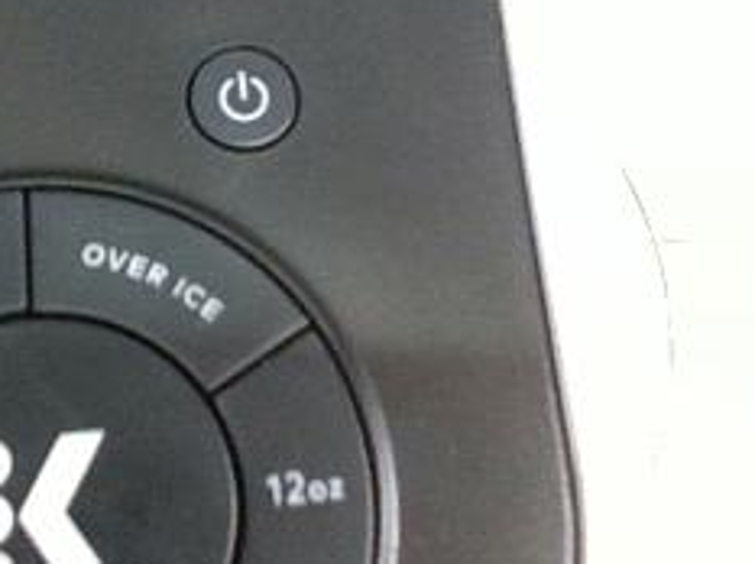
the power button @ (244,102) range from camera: 4.3 inches
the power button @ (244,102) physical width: 0.5 inches
